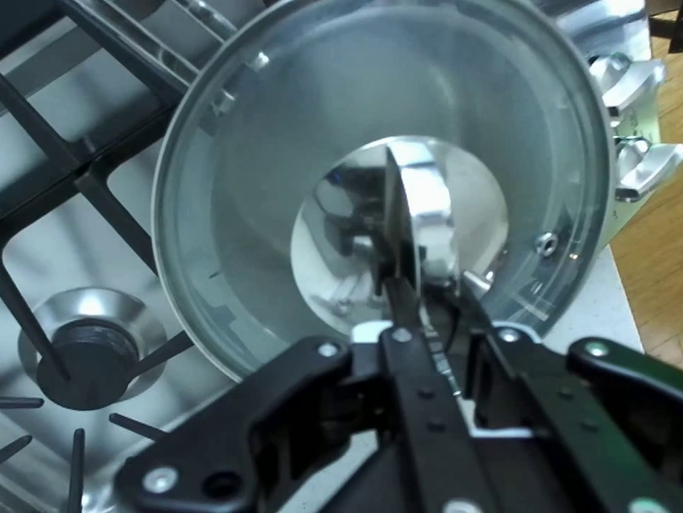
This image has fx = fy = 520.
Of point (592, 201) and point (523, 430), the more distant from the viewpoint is point (592, 201).
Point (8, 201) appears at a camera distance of 32.0 centimeters.
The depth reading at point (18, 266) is 39.2 centimeters.
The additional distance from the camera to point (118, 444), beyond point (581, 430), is 36.7 centimeters.
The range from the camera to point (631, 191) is 38.9 centimeters.
